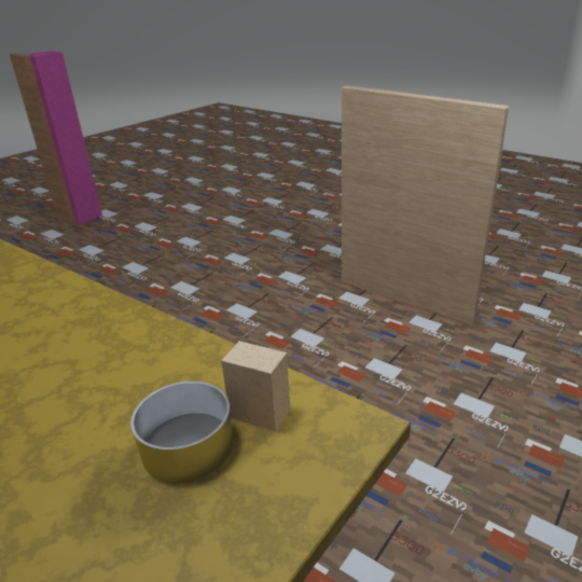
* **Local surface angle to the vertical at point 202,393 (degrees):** 1
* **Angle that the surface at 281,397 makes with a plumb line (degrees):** 0
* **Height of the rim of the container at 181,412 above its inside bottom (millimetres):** 51
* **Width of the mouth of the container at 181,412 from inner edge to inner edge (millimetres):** 109
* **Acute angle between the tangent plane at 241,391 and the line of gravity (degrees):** 0
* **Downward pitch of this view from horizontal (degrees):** 31
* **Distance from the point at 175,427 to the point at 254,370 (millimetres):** 142
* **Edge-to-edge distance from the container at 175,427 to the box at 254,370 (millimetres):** 9
